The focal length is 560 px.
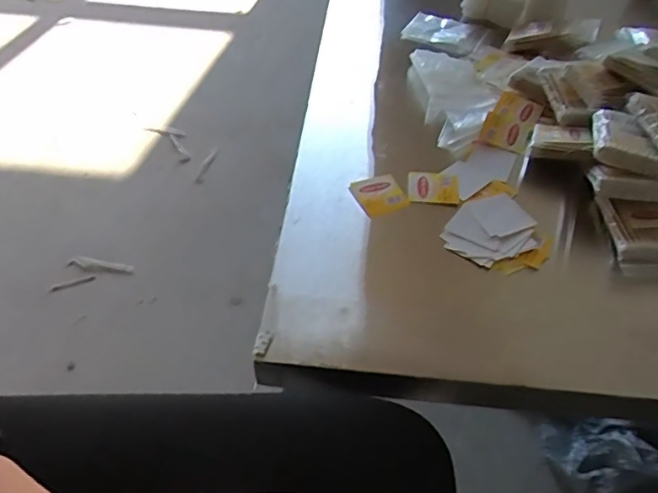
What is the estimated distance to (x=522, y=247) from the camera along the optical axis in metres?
0.437

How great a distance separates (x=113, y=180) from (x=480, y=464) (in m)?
0.932

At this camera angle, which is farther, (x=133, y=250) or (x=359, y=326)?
(x=133, y=250)

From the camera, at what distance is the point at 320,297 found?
40.4 centimetres

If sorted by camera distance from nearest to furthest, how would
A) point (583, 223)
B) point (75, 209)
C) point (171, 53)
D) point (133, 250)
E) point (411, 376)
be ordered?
point (411, 376), point (583, 223), point (133, 250), point (75, 209), point (171, 53)

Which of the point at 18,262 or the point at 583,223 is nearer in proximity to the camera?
the point at 583,223

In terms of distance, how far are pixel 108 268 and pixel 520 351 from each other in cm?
83.4

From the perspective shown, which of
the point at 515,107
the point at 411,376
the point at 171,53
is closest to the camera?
the point at 411,376

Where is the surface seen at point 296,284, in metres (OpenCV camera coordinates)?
(-0.024, 0.029, 0.414)

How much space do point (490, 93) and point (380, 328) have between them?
32.8 centimetres

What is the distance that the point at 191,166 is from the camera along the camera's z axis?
3.991 feet

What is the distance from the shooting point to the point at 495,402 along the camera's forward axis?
14.57 inches

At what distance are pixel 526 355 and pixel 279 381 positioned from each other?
0.166m

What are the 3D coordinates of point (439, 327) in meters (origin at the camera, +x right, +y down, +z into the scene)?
(0.076, 0.056, 0.384)

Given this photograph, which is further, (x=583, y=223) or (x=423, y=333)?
(x=583, y=223)

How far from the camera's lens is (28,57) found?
164.1 cm

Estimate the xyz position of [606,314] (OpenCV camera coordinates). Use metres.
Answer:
(0.200, 0.049, 0.402)

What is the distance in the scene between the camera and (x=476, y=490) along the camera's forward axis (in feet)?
2.488

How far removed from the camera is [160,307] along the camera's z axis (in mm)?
976

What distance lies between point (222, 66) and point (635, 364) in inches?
57.22

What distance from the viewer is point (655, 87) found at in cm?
50.1

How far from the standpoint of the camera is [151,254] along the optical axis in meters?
1.048

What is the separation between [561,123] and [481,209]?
14.4cm
